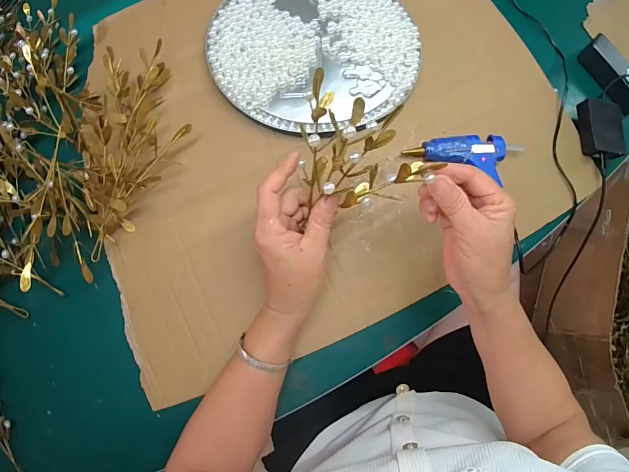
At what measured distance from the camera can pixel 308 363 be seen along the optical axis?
0.392m

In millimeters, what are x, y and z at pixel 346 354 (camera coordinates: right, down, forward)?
(34, 125, 400)

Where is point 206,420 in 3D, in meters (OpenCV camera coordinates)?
(-0.099, 0.174, 0.327)

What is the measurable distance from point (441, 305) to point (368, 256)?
0.103 meters

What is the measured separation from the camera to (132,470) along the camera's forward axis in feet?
1.194

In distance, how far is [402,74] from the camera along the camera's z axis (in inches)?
16.96

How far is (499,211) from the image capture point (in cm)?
28.3

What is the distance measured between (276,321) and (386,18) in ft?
1.268

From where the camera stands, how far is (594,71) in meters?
0.471

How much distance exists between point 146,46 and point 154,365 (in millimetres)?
402

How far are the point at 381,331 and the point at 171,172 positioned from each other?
11.25 inches

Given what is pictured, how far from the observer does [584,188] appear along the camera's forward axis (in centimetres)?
42.9

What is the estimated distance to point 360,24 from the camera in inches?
17.04

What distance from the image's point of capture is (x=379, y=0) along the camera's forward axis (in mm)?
446

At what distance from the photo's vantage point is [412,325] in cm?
41.5

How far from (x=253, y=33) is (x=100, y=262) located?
0.327 metres

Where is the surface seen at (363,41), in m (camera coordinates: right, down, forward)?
(0.061, -0.235, 0.432)
